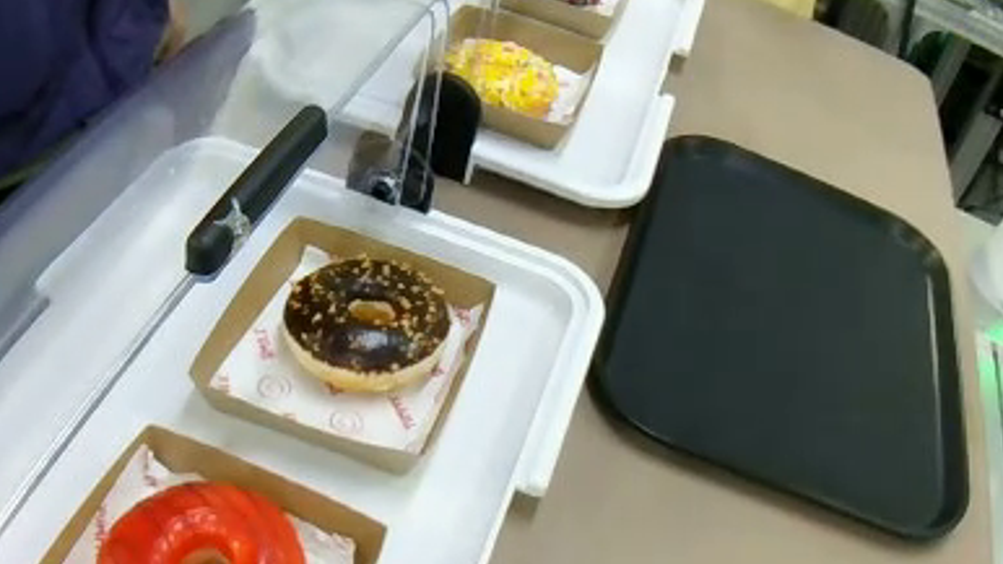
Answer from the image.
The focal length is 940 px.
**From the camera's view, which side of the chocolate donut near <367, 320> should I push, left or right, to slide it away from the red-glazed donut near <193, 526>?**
Left

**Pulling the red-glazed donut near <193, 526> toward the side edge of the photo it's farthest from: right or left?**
Right

